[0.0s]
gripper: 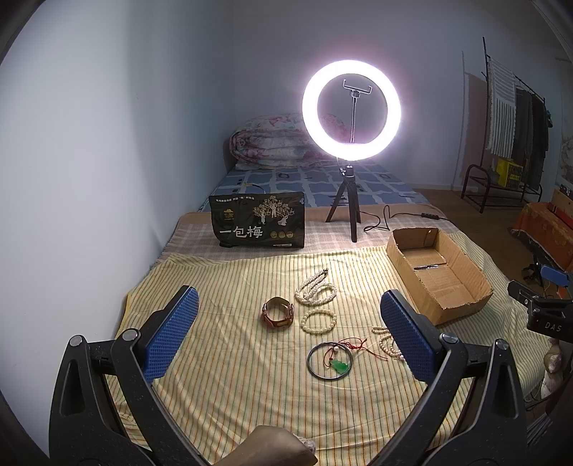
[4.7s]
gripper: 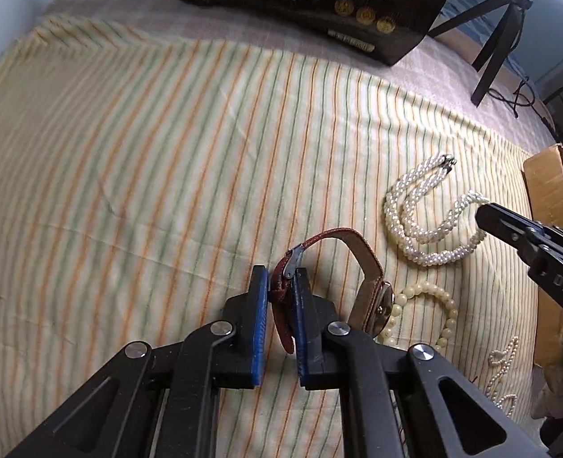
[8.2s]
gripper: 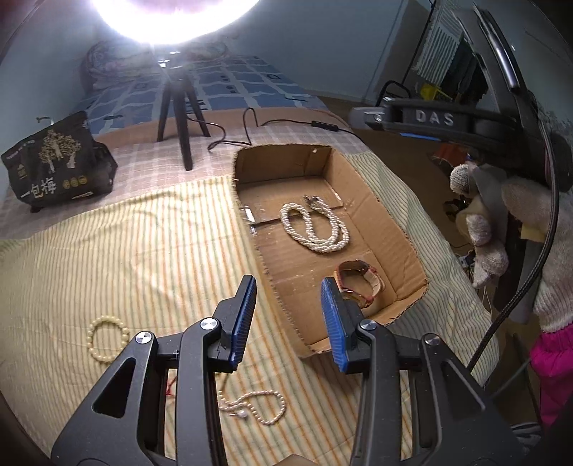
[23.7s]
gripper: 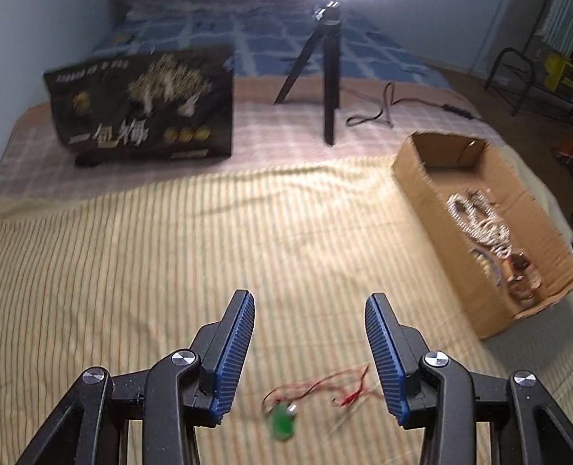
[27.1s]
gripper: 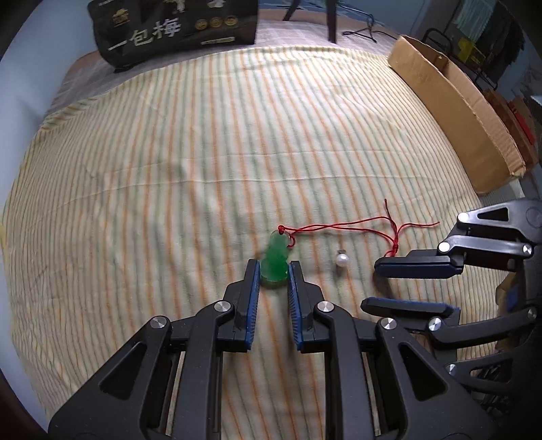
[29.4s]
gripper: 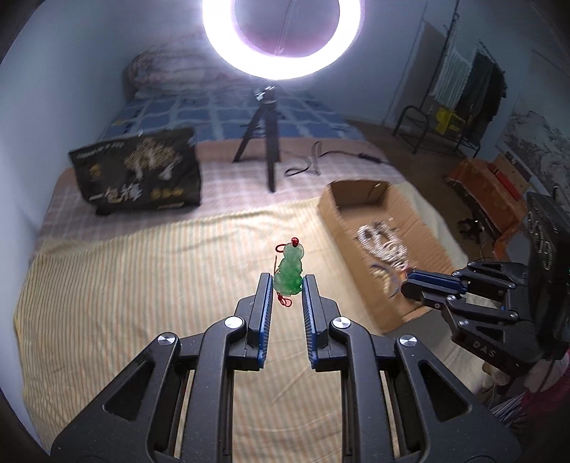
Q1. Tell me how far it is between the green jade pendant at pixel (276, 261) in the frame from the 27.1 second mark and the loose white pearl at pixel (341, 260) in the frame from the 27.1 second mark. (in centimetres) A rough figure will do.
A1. Just about 4 cm.

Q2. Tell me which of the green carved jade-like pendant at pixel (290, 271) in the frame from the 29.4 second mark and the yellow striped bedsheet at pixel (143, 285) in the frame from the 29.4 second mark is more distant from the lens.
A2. The farther one is the yellow striped bedsheet.

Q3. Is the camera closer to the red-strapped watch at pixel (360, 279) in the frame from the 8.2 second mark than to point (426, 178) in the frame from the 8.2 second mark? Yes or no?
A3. Yes

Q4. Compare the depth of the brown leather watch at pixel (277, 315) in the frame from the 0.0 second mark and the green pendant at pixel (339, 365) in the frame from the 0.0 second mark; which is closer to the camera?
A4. It looks like the green pendant is nearer.

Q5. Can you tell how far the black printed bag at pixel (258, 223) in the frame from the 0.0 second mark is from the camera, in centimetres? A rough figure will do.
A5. About 54 cm.

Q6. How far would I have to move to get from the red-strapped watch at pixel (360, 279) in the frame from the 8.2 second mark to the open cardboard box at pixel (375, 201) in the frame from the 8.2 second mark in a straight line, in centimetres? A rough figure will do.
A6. approx 11 cm

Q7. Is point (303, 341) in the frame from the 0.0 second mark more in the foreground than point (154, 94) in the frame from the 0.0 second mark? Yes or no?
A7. Yes

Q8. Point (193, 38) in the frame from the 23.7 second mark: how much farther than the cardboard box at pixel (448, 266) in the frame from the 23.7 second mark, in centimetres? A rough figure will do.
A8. That's about 38 cm.

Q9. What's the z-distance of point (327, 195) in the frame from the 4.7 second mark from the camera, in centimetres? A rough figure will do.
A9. Around 16 cm.

